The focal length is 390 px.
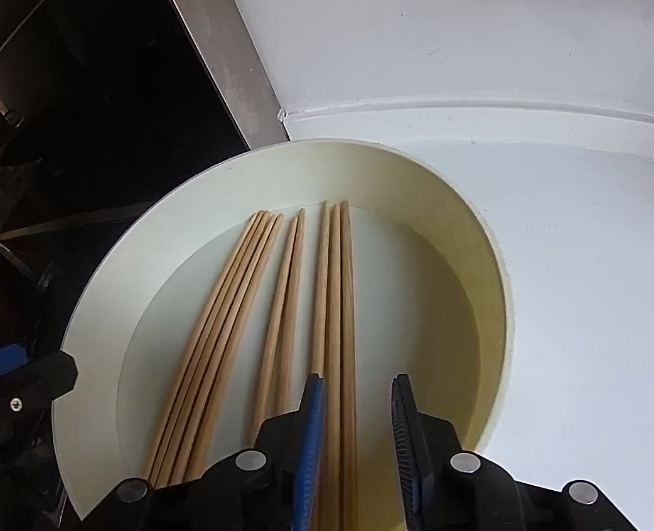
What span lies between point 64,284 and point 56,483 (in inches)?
7.85

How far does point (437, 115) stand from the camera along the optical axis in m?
0.337

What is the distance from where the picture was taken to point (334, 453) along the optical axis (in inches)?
7.26

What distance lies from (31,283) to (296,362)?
0.300 m

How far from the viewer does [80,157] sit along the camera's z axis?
0.398 m

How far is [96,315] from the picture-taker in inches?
10.16

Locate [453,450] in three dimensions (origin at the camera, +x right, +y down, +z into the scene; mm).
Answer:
(29, 43, 80)

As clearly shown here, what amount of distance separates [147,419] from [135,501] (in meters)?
0.202

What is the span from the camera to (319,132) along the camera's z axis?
39.1cm

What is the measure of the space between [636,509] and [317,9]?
433 mm

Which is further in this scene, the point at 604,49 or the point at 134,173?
the point at 134,173

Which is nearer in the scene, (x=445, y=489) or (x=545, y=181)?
(x=445, y=489)

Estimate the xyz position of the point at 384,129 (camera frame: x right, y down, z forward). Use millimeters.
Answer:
(55, -136, 366)

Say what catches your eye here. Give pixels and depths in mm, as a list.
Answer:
- chopsticks (229,324): 256 mm

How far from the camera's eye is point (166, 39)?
25.4 centimetres

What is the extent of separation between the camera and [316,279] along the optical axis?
26.1cm

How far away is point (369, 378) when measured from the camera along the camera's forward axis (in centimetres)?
20.8

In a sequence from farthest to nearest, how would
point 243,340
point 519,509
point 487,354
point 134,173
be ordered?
point 134,173
point 243,340
point 487,354
point 519,509
